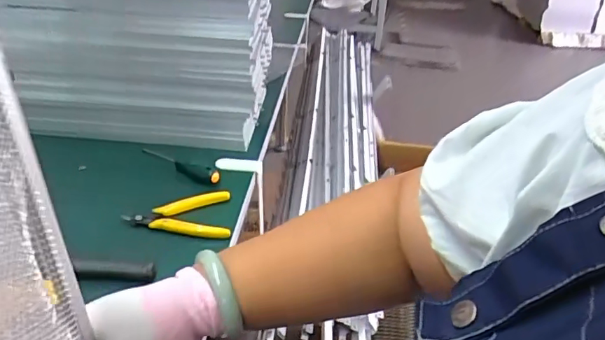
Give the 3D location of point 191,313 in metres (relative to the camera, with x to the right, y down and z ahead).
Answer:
(-0.081, 0.104, 0.370)

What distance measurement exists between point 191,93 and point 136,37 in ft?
0.32

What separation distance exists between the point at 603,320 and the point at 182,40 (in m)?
0.58

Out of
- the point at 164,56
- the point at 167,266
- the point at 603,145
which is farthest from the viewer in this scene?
the point at 164,56

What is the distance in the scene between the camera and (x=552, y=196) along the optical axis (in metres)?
0.24

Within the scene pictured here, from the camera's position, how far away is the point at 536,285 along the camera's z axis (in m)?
0.22

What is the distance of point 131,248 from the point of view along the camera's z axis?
22.13 inches

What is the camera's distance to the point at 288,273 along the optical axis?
39.3cm

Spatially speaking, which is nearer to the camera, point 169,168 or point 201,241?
point 201,241

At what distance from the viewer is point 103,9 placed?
0.64 m

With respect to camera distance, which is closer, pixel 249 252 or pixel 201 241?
pixel 249 252

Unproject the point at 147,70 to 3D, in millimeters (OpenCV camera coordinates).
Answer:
(-204, -131, 668)

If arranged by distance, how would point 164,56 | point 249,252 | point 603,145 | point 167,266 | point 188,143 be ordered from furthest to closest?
1. point 188,143
2. point 164,56
3. point 167,266
4. point 249,252
5. point 603,145

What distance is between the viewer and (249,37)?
634 millimetres

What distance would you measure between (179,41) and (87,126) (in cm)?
19.3

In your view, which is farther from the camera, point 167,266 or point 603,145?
point 167,266

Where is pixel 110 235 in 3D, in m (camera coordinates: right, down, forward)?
(-0.213, 0.073, 0.564)

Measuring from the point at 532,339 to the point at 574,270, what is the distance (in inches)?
1.29

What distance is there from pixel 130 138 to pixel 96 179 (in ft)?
0.35

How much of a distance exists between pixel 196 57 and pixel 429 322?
503mm

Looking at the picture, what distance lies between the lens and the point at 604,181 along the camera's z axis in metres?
0.22

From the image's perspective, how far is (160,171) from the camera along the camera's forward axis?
2.205ft

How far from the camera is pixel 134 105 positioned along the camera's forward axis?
695 mm
